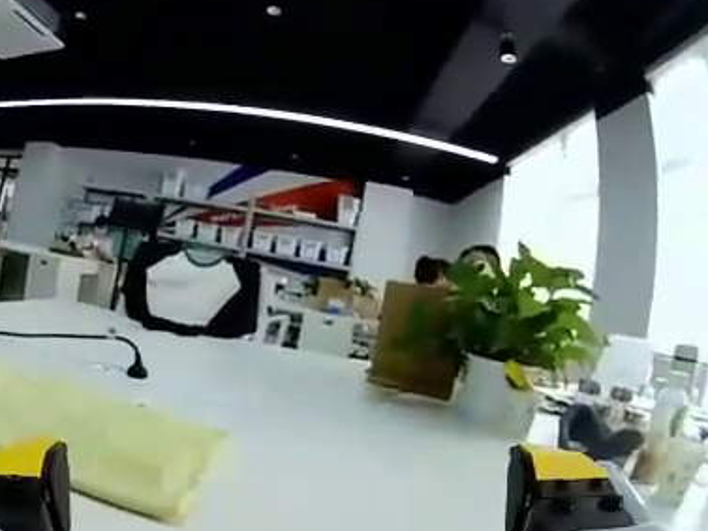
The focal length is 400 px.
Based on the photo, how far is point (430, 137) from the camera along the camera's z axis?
13.959ft

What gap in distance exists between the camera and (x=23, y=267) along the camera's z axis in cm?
282.8

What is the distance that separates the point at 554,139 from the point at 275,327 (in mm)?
3007

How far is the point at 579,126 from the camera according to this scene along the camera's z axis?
2885mm

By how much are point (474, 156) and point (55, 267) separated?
14.251ft

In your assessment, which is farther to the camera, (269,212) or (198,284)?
(269,212)

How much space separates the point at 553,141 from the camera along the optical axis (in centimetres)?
330.1

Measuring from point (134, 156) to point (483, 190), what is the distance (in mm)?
5052

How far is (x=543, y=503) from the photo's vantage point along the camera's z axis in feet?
0.242

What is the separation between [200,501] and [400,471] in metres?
0.257

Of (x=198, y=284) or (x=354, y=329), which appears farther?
(x=354, y=329)

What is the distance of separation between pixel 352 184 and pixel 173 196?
8.374ft

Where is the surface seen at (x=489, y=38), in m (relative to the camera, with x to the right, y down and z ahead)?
(1.002, -1.558, 2.328)

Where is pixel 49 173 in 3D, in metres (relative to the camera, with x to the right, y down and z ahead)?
(-4.812, -1.543, 4.875)

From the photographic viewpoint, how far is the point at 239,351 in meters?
0.994

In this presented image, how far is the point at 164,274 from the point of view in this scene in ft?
3.990

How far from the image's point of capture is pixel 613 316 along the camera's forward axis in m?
2.210

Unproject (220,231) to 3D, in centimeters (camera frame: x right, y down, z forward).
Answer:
(-181.5, -47.1, 520.3)

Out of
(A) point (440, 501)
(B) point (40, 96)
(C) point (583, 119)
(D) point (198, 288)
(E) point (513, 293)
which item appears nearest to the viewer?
(A) point (440, 501)

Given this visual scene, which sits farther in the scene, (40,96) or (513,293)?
(40,96)

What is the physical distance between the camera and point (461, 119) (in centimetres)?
365.9

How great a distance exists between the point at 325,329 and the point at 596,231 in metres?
2.239

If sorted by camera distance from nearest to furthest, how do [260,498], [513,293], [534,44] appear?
[260,498] < [513,293] < [534,44]
